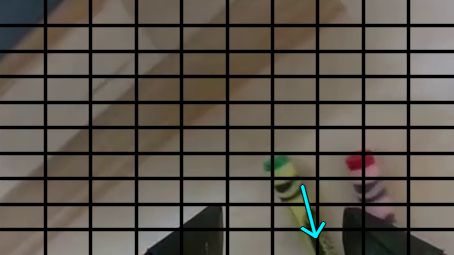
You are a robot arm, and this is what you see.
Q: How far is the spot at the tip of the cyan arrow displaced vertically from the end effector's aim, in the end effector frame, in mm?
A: down: 9
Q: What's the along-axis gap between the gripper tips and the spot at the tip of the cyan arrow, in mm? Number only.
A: 7
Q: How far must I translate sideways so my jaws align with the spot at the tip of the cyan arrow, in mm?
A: right: 11
